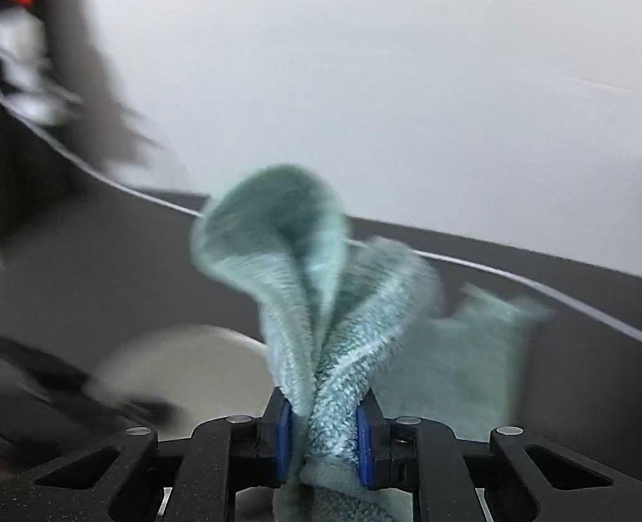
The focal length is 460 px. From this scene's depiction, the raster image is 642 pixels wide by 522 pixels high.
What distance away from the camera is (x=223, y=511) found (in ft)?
0.20

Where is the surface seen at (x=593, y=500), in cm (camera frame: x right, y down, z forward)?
(4.4, 3.7, 5.7)

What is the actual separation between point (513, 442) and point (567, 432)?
0.19m

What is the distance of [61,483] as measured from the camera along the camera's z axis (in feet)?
0.21

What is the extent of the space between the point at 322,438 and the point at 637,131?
0.38 m

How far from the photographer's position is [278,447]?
91 millimetres

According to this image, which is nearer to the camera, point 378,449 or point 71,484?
point 71,484

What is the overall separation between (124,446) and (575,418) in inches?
10.23

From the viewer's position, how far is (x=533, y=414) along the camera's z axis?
248 mm

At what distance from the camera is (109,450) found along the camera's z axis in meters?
0.08

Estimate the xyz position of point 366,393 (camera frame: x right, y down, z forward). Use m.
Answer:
(0.012, 0.034, 0.114)

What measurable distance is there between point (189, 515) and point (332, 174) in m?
0.46

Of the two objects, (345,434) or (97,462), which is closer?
(97,462)

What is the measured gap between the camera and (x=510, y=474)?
72mm

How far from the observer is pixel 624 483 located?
0.06 meters

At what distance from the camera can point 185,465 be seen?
74mm

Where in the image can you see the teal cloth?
(319, 302)
